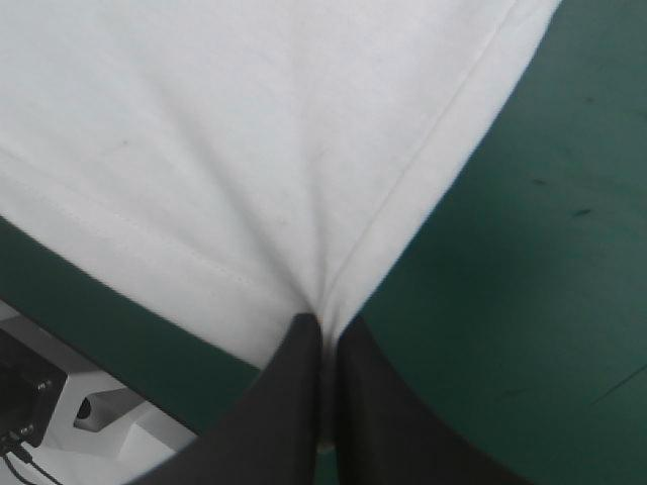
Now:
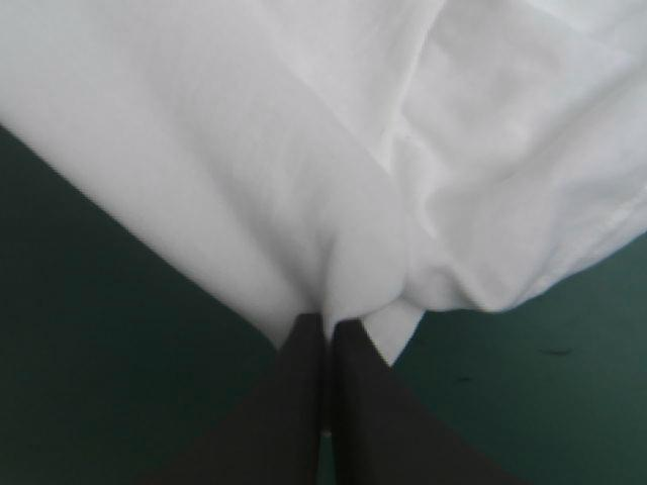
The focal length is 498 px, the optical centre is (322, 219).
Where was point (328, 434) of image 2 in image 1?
on the gripper
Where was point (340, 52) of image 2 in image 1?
out of view
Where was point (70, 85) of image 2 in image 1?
out of view
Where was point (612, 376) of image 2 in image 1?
out of view
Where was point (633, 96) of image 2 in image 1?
out of view
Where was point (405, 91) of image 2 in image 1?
out of view
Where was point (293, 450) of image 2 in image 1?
on the gripper
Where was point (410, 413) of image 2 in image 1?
on the gripper
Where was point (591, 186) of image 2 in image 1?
out of view
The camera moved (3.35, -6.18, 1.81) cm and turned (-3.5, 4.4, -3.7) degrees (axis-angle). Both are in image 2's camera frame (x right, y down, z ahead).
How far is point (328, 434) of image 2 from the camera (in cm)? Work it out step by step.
In image 1: it moves with the camera, so can't triangulate
Estimated depth ≈ 11.6 cm
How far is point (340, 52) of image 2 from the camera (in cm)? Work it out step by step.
In image 1: out of view, so can't triangulate
Estimated depth ≈ 14.9 cm
